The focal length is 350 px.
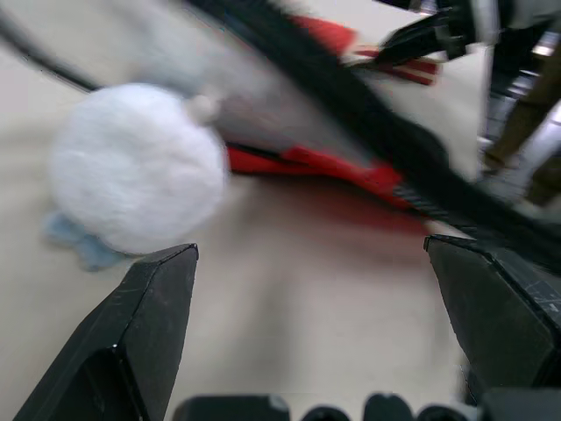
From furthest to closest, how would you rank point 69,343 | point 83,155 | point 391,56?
point 391,56 → point 83,155 → point 69,343

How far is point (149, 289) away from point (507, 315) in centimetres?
7.3

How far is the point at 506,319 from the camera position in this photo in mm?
69

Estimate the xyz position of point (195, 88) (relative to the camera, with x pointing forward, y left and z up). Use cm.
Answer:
(16.3, 4.0, 5.9)

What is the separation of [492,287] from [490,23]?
0.28 meters

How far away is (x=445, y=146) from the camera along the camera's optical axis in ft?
0.99

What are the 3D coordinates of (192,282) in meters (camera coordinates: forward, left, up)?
(0.105, 0.027, -0.022)

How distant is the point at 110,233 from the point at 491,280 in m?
0.14

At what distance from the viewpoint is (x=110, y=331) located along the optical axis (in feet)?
0.20

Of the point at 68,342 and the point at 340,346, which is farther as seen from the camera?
the point at 340,346

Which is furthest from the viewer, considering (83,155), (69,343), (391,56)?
(391,56)

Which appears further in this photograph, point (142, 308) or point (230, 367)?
point (230, 367)

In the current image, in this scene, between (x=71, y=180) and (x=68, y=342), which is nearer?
(x=68, y=342)

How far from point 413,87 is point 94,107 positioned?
1.084 ft

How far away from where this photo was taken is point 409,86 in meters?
0.37

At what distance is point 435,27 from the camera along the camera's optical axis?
0.29 m

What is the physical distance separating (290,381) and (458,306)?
87mm

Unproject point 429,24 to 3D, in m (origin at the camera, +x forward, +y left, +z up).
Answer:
(0.292, -0.128, 0.160)

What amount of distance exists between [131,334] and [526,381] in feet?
0.24

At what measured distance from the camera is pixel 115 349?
58mm

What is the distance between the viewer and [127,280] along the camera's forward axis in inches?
2.92

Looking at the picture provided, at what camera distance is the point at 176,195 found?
0.15 metres

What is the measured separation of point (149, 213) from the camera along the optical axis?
0.466ft
